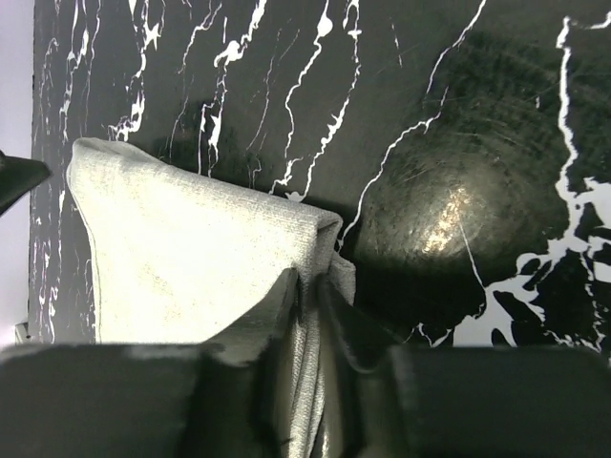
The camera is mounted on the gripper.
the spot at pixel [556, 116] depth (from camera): 0.095 meters
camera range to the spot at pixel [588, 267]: 0.094 meters
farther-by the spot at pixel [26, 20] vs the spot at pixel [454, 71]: 0.272 meters
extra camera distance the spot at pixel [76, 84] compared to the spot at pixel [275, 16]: 0.160 meters
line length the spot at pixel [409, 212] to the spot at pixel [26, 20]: 0.466 meters
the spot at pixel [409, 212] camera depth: 0.126 meters
